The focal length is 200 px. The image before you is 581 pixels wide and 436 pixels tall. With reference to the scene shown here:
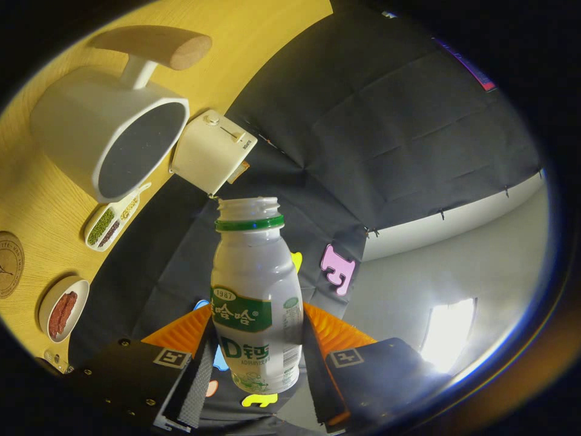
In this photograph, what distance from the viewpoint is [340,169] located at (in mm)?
1319

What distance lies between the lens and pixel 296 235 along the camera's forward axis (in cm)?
121.1

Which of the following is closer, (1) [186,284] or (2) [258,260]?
(2) [258,260]

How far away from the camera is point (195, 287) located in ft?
2.292

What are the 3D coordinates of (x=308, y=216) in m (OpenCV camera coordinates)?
(0.128, -0.013, 1.358)

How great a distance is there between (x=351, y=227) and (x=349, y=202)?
0.283m

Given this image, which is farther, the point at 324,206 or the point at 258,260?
the point at 324,206

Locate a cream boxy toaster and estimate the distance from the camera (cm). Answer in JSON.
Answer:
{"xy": [212, 151], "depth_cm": 61.0}

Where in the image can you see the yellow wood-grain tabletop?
(21,181)

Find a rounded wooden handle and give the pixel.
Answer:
[181, 48]

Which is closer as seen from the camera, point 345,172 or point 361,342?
point 361,342

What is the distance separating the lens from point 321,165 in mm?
1316

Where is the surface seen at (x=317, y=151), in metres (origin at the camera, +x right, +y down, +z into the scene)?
(0.186, -0.495, 1.228)

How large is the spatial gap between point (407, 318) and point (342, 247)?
4.652ft

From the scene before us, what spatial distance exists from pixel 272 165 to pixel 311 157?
271 mm

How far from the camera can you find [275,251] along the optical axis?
9.9 cm

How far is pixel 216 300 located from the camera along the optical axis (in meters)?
0.094

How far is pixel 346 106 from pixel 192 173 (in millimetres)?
909

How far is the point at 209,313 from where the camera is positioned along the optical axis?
109mm

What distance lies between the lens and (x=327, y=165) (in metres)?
1.307
